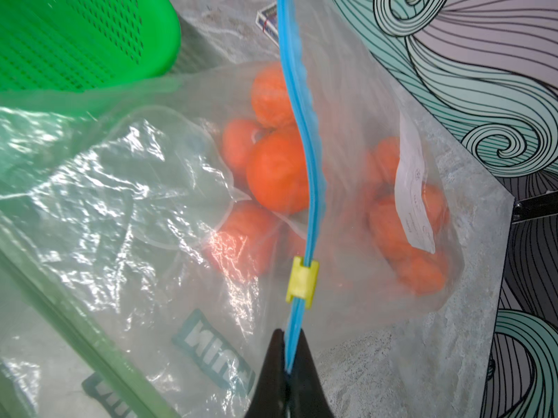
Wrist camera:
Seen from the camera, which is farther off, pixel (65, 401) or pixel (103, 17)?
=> Pixel (103, 17)
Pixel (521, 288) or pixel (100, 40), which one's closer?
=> Pixel (100, 40)
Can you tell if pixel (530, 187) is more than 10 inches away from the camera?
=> Yes
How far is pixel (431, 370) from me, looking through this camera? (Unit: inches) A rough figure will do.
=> 13 inches
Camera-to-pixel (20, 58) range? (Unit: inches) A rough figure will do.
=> 10 inches
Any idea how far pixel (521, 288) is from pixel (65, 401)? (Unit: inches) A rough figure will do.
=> 26 inches
